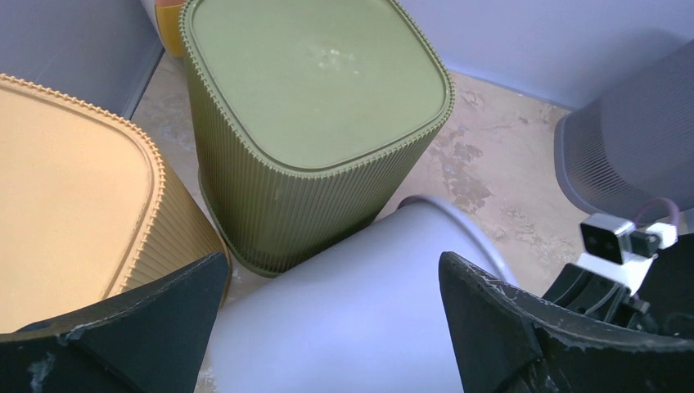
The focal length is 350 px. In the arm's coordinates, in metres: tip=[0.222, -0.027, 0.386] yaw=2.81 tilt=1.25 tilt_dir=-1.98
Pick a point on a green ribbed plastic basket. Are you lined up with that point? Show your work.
Green ribbed plastic basket: at (322, 86)
Spot straight below the gripper: (293, 304)
Gap right in the image ~ 0.003 m
Gap up in the image ~ 0.155 m
Image right, in the arm's axes = (cos(yaw), sin(yaw)) = (cos(2.81), sin(2.81)) = (-0.946, 0.326)
Image up, in the arm's axes = (-sin(yaw), cos(yaw)) = (-0.326, -0.946)
Move = gap right * image right + gap up * image up = 0.003 * (-0.946, 0.326) + 0.155 * (-0.326, -0.946) = (-0.053, -0.146) m
New position = tip + move = (0.222, -0.027) + (-0.053, -0.146) = (0.169, -0.173) m
Length of the move = sqrt((-0.053)**2 + (-0.146)**2) = 0.155 m
Lined up (within 0.02 m)? 0.155 >= 0.02, so no
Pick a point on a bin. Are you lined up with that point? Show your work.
Bin: at (105, 224)
Spot straight below the gripper: (293, 304)
Gap right in the image ~ -0.121 m
Gap up in the image ~ 0.030 m
Image right, in the arm's axes = (cos(yaw), sin(yaw)) = (cos(2.81), sin(2.81)) = (-0.946, 0.326)
Image up, in the arm's axes = (-sin(yaw), cos(yaw)) = (-0.326, -0.946)
Move = gap right * image right + gap up * image up = -0.121 * (-0.946, 0.326) + 0.030 * (-0.326, -0.946) = (0.105, -0.068) m
New position = tip + move = (0.222, -0.027) + (0.105, -0.068) = (0.327, -0.095) m
Length of the move = sqrt(0.105**2 + (-0.068)**2) = 0.125 m
Lined up (within 0.02 m)? 0.125 >= 0.02, so no
